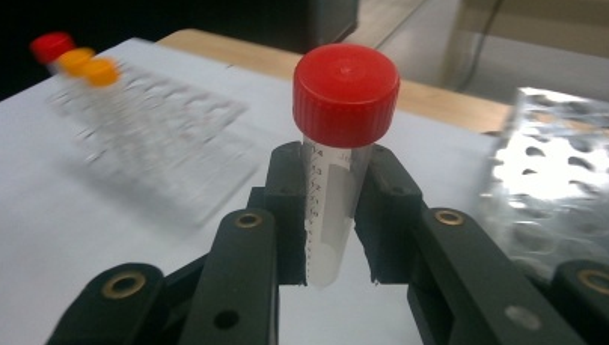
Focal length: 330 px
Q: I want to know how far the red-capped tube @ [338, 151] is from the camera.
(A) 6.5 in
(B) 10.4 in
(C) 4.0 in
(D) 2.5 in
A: D
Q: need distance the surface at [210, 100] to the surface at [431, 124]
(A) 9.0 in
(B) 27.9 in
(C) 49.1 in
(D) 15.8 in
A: A
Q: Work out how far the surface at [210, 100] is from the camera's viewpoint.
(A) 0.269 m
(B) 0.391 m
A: A
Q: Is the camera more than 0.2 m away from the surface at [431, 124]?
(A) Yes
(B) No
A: A
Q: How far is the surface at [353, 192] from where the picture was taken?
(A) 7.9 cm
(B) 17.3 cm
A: A
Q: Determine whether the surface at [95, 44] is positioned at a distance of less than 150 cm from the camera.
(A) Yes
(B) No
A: A
